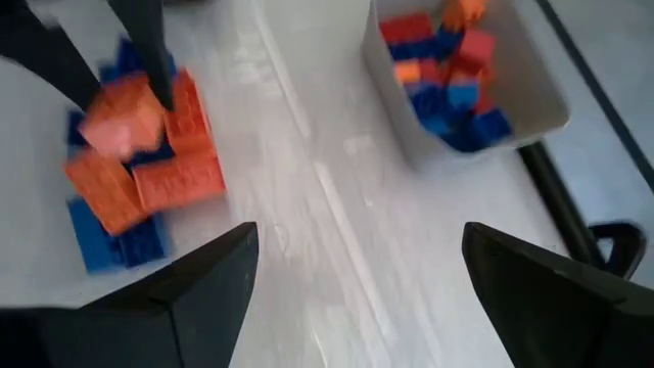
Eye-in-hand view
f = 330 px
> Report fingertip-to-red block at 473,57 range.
About 290 millimetres.
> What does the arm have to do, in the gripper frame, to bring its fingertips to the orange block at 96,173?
It's 187 millimetres left, 24 millimetres down and 142 millimetres forward.
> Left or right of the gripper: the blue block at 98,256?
I'd say left.
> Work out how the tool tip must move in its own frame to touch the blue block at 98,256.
In the end effector's own frame, reaching the blue block at 98,256 takes a move of 193 millimetres left, 89 millimetres down and 128 millimetres forward.
